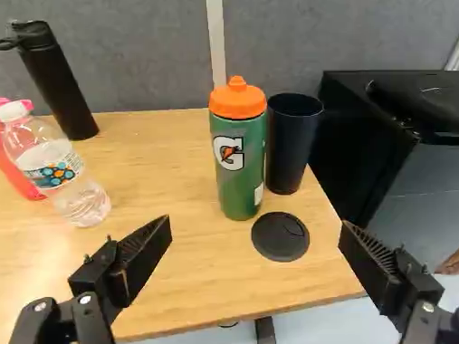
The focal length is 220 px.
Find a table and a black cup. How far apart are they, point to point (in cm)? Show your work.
Table: at (184, 285), depth ≈ 27.8 cm
Black cup: at (291, 143), depth ≈ 32.3 cm
Offset across the image ≈ 23.9 cm
Depth offset = 32.3 − 27.8 = 4.5 cm
Distance = √(offset across the image² + depth offset²) = √(23.9² + 4.5²) = 24.3 cm
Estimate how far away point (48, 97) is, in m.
0.42
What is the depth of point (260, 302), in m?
0.27
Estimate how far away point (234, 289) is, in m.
0.28
